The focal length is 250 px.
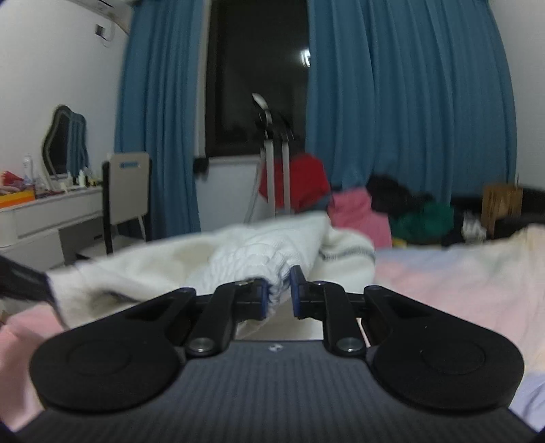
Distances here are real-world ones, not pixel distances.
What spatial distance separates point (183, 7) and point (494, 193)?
2714 mm

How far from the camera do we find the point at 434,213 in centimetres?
109.3

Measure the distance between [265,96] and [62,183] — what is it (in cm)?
165.9

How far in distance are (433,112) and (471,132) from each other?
33.2cm

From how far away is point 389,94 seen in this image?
4.692ft

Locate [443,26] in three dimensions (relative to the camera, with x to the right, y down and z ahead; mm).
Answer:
(1191, -1366, 1154)

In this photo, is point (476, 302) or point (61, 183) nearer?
point (476, 302)

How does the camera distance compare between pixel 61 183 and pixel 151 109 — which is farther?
pixel 151 109

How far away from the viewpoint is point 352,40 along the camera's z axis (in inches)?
54.03

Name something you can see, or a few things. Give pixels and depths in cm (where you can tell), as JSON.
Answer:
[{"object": "silver stand", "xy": [276, 170]}, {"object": "bed cover", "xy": [443, 279], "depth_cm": 44.3}, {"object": "sweater", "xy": [153, 269]}]

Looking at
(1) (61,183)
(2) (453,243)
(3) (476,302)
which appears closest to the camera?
(3) (476,302)

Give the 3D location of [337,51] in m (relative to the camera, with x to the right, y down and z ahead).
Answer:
(0.383, -1.068, 1.390)

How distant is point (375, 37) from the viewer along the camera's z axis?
1324 mm

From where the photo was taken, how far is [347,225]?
1.304 metres

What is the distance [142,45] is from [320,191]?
1.976 meters

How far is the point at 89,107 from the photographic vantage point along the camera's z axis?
1.459 m

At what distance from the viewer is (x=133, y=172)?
1312 millimetres

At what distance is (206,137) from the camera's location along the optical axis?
192.1 cm
